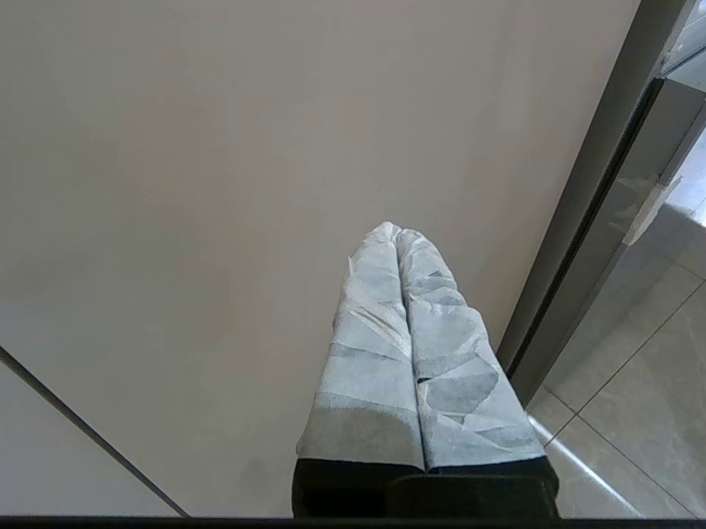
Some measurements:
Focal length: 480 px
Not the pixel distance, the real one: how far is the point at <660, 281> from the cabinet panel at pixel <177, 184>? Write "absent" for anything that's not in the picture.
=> ~1396 mm
